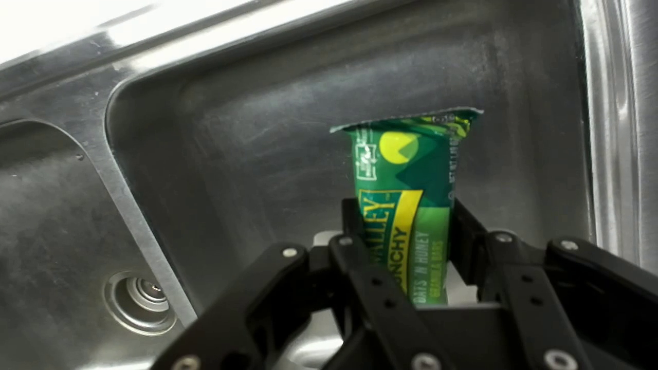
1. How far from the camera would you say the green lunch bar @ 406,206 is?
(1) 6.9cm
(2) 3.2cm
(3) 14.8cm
3
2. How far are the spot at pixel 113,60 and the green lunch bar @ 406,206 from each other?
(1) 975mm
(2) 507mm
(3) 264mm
3
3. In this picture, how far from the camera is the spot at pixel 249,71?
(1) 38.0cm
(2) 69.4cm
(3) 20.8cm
1
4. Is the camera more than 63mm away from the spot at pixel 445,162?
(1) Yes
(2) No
1
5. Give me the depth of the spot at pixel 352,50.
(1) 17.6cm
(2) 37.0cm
2
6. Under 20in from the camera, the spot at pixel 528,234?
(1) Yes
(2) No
1
